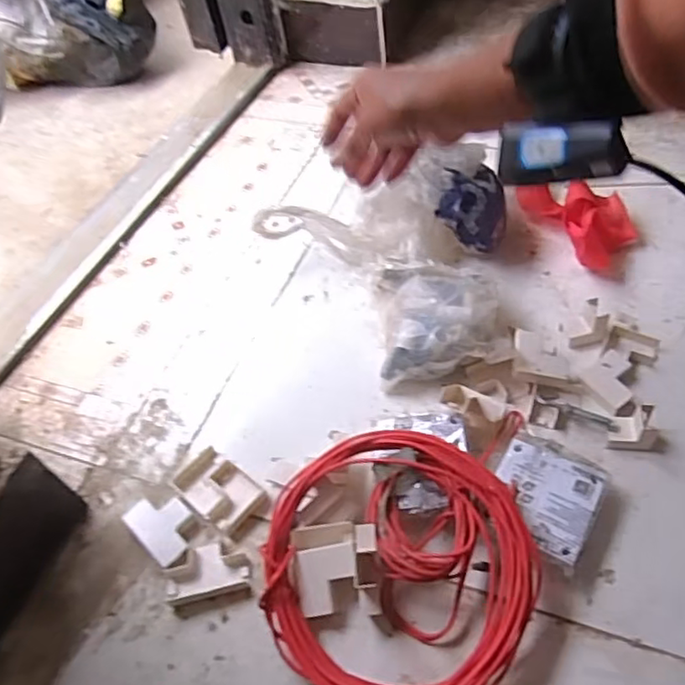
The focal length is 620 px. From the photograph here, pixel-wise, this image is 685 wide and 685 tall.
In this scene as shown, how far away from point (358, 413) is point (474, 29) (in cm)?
80.7

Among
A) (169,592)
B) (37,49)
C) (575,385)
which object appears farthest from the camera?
(37,49)

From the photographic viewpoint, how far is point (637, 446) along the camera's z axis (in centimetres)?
54.1

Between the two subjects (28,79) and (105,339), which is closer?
(105,339)

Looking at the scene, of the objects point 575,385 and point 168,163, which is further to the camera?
point 168,163

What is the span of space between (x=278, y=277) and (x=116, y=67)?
0.769 metres

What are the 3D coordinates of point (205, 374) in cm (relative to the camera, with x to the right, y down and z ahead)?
(-14.1, 3.3, 65.8)

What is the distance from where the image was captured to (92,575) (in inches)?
21.47

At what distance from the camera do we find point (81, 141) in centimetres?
114.5

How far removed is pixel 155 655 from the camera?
500 mm

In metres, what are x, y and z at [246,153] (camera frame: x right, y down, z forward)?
(-0.133, -0.269, 0.887)

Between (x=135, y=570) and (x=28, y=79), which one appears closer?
(x=135, y=570)

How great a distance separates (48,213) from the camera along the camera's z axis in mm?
1026

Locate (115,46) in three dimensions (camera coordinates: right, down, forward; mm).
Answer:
(-431, -568, 1210)

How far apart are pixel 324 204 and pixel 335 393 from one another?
0.271 meters

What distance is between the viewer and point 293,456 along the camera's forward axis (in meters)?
0.588

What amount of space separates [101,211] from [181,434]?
1.265ft

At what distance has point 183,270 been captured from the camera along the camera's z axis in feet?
2.490

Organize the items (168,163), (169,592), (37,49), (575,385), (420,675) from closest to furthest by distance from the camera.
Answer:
(420,675), (169,592), (575,385), (168,163), (37,49)

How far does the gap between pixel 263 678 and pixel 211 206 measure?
56.3 cm

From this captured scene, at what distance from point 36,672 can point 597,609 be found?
1.442 feet

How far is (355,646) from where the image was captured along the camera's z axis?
48.1 cm

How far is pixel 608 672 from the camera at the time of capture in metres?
0.443
